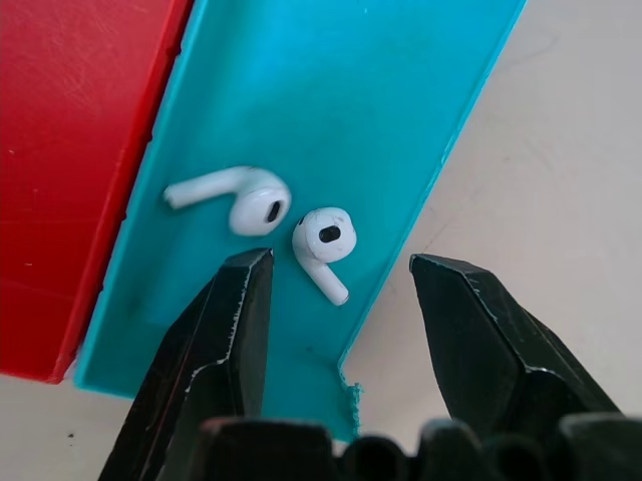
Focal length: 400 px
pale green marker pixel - no pale green marker in view
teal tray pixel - x=381, y=111
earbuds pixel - x=323, y=239
